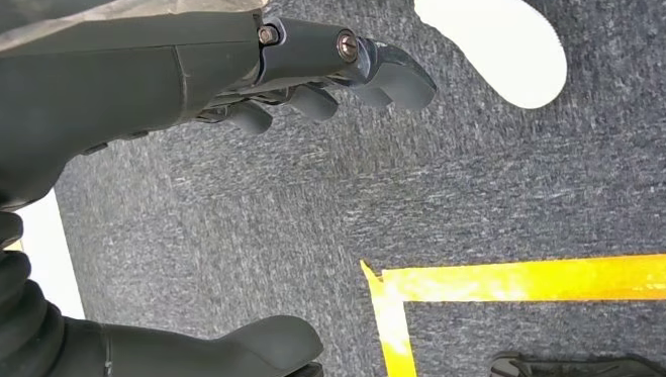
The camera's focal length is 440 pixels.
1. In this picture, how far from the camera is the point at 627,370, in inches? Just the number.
23.7
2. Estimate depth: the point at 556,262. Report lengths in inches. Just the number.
25.6
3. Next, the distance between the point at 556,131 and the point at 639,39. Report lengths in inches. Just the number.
5.6
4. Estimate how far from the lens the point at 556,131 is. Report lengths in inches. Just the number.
24.6
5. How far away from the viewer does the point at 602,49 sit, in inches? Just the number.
22.8
